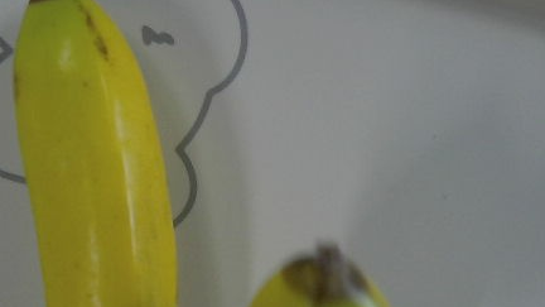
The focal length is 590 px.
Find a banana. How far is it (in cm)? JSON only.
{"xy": [91, 154], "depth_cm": 15.7}
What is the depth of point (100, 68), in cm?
15.8
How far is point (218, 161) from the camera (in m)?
0.193
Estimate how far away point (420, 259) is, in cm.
20.2
